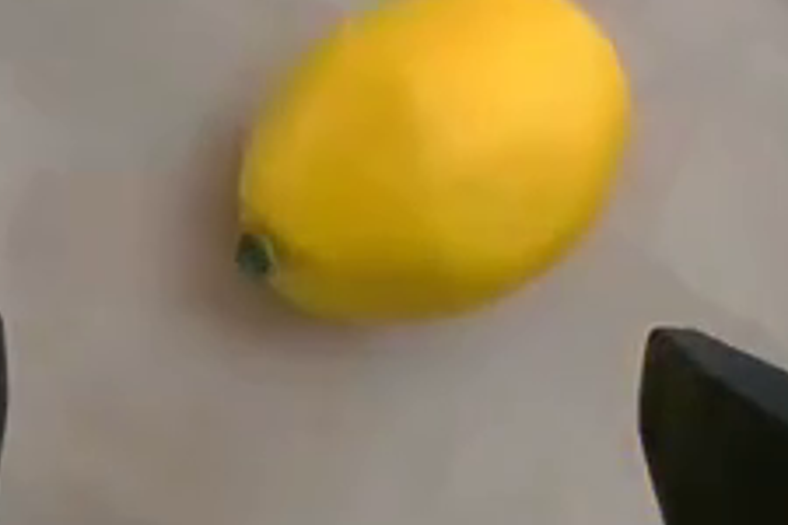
the loose lemon at (436, 145) grasp width ... 2.5 inches
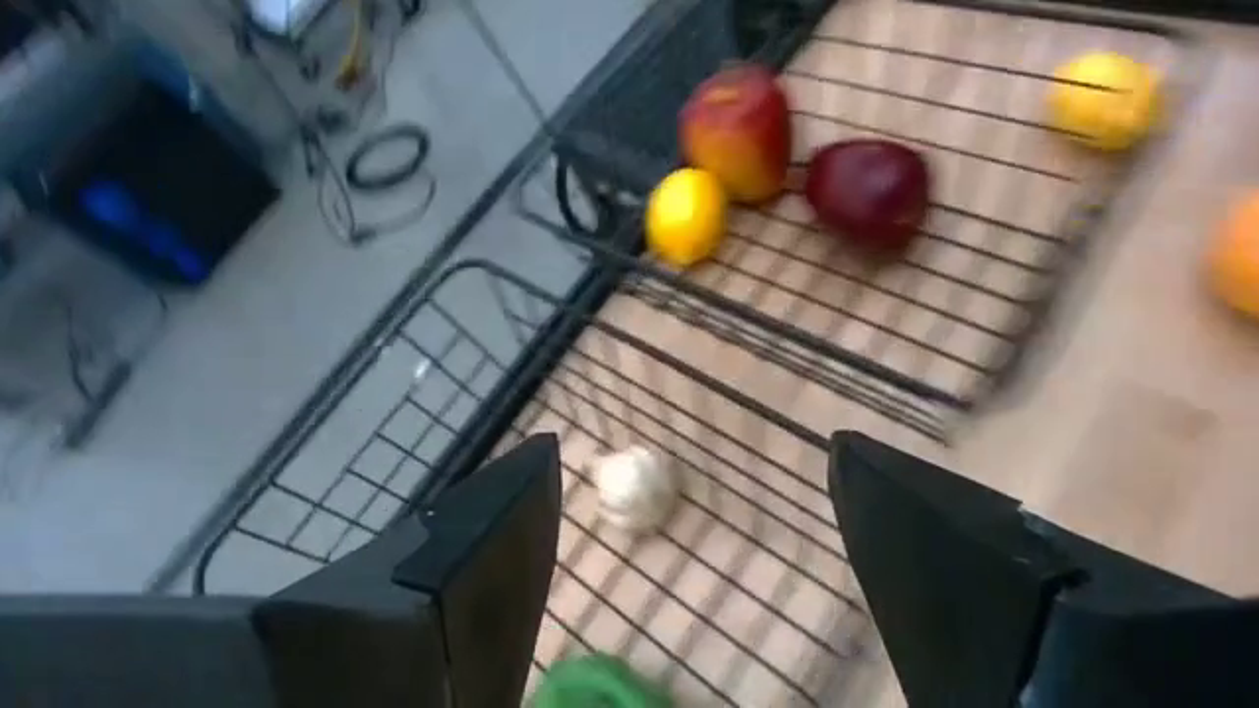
the whitish bulb at (630, 488) grasp width ... 1.8 inches
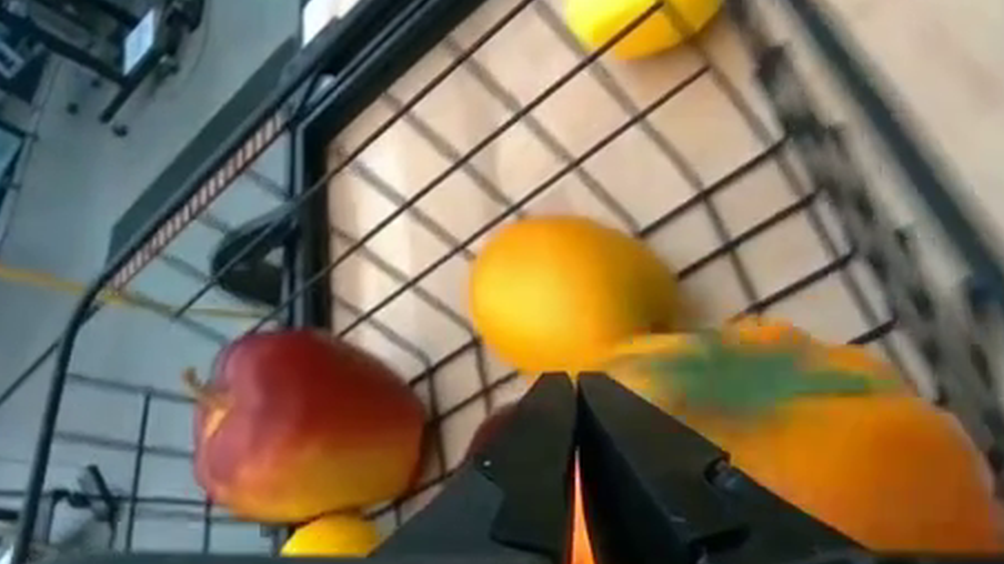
the red apple at (309, 416) grasp width ... 3.2 inches
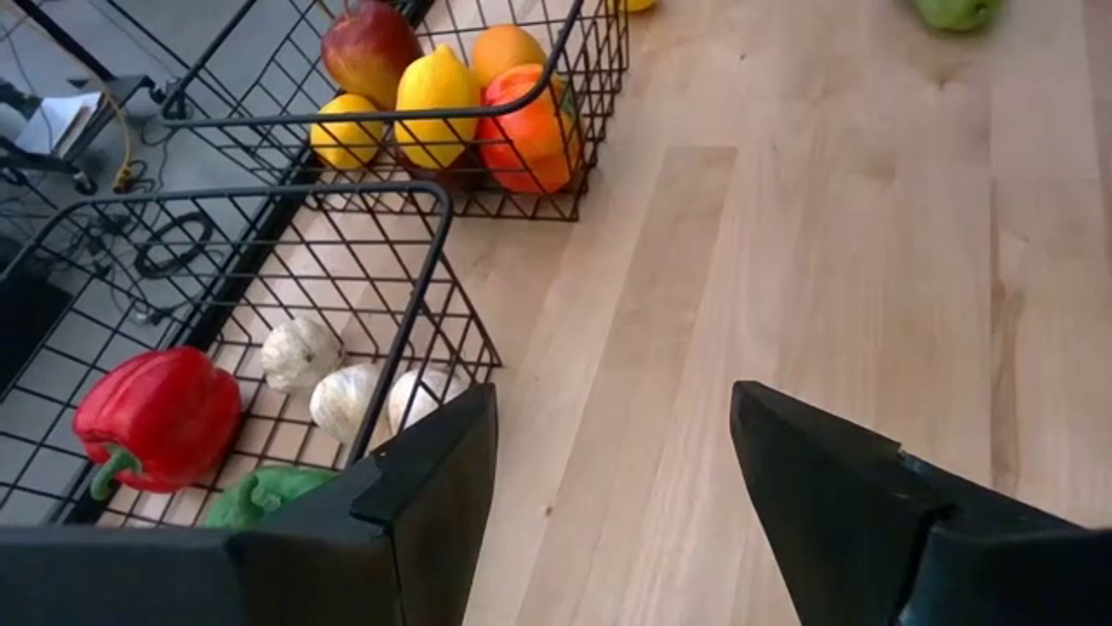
the red pepper at (158, 418) grasp width ... 3.1 inches
